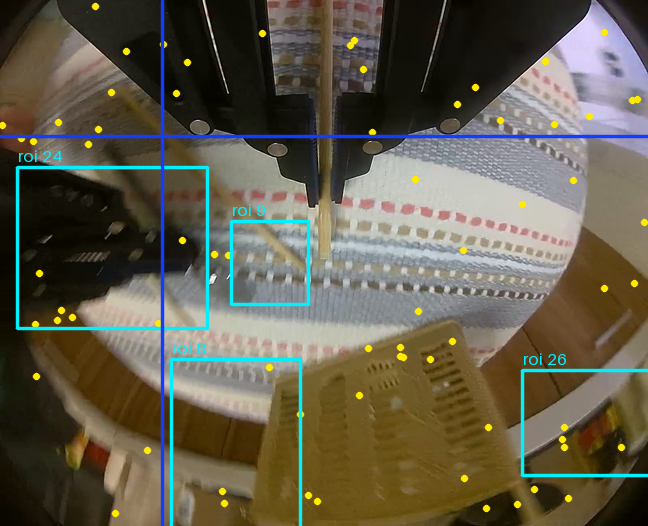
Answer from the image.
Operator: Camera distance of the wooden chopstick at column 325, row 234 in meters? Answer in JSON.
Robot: {"result_m": 0.139}
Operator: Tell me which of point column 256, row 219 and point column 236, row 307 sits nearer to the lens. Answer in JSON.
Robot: {"result": "point column 256, row 219"}
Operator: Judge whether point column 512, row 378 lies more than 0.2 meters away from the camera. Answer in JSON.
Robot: {"result": true}
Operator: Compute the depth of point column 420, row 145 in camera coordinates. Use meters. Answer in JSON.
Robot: {"result_m": 0.125}
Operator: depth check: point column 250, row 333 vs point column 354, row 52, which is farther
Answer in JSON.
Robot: {"result": "point column 250, row 333"}
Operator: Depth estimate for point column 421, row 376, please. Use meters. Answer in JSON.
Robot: {"result_m": 0.152}
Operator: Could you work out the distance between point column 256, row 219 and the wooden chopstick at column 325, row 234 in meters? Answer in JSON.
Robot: {"result_m": 0.044}
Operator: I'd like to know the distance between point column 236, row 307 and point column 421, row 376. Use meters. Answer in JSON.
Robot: {"result_m": 0.147}
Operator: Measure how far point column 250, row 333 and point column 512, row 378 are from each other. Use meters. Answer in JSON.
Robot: {"result_m": 0.382}
